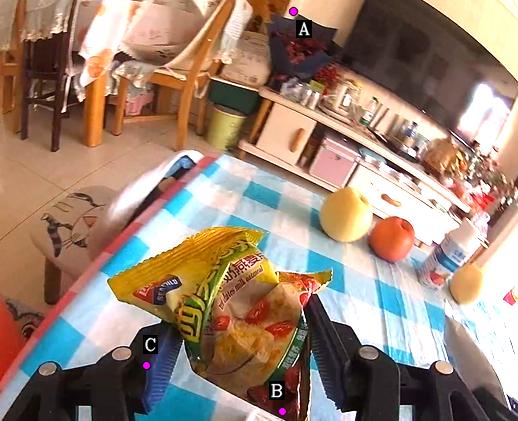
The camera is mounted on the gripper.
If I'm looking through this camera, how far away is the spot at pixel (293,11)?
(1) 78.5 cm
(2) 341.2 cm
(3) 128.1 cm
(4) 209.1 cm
3

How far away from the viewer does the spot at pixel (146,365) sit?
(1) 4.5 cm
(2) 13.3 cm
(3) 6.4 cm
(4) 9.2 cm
3

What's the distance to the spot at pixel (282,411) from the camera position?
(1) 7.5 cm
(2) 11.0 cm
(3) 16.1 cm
1

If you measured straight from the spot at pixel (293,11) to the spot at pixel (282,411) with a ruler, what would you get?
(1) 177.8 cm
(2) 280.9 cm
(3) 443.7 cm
1

